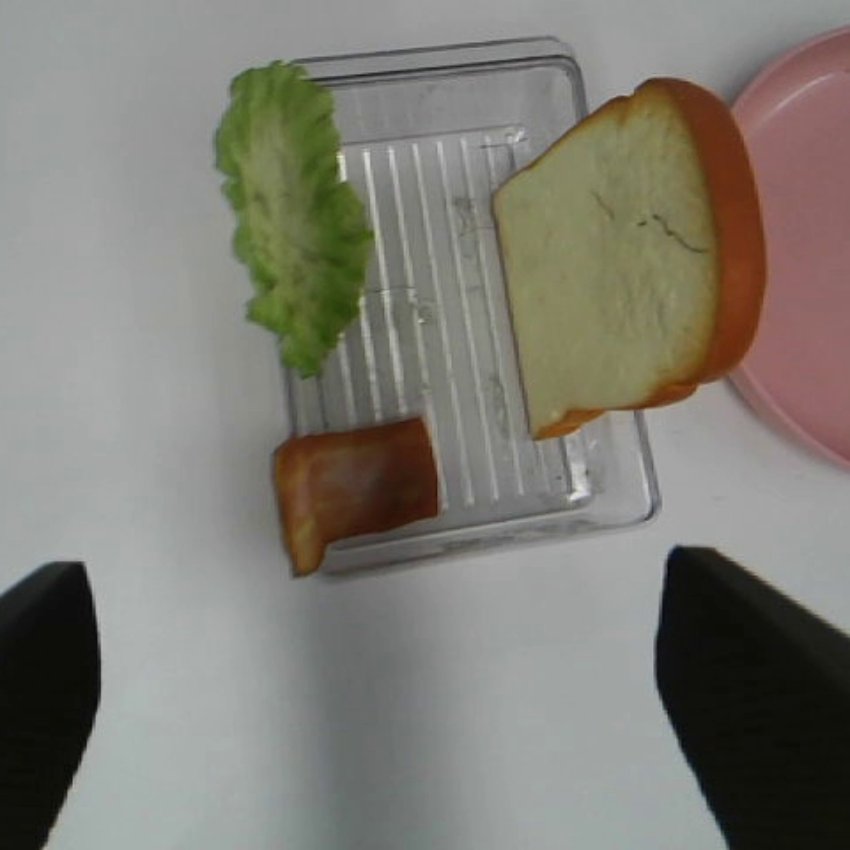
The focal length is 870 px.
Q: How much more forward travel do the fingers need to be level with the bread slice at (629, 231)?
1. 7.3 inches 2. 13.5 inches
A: 1. 7.3 inches
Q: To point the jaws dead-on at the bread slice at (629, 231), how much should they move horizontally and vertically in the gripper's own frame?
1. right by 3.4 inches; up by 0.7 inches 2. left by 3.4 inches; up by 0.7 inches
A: 1. right by 3.4 inches; up by 0.7 inches
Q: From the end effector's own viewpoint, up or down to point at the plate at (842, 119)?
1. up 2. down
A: 1. up
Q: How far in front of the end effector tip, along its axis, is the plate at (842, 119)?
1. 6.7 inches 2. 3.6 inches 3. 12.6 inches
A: 3. 12.6 inches
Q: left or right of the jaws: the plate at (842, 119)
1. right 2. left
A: 1. right
